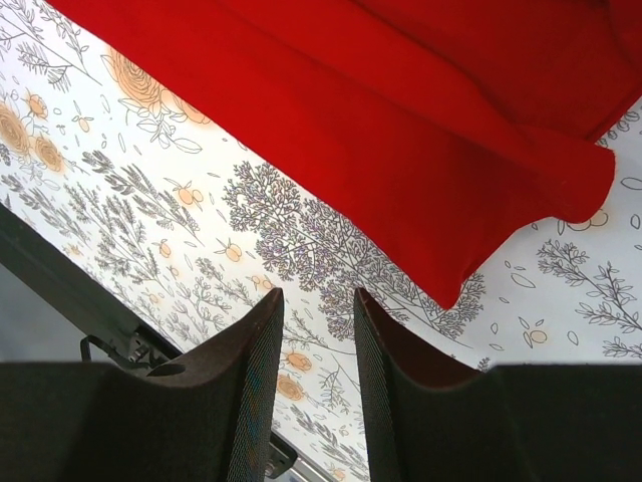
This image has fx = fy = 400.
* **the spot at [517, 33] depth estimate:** 13.0 cm
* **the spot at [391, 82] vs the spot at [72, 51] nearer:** The spot at [391, 82]
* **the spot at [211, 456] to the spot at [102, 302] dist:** 38.8 cm
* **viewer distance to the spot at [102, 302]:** 39.2 cm
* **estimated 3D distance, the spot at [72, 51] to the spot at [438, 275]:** 24.7 cm
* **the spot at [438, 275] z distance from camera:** 18.3 cm
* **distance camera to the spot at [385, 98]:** 15.8 cm
